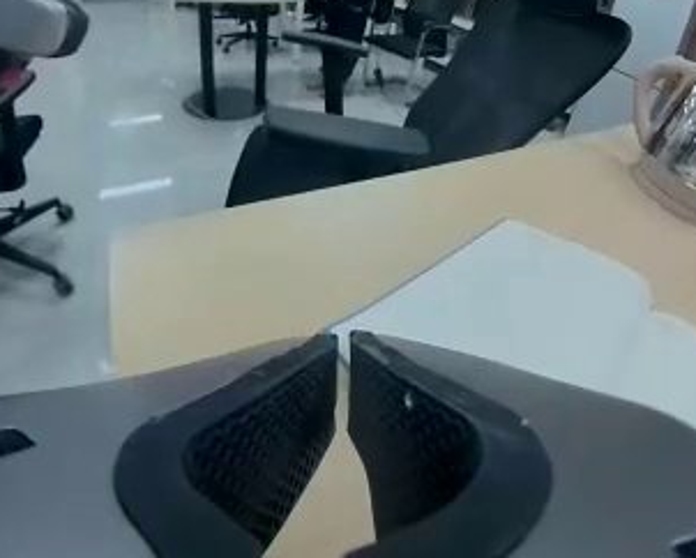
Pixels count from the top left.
the point at (x=63, y=111) distance from viewpoint: 166 cm
notebook position in the image: (x=579, y=326)
the point at (x=362, y=197) ↔ the point at (x=268, y=298) distance: 13 cm
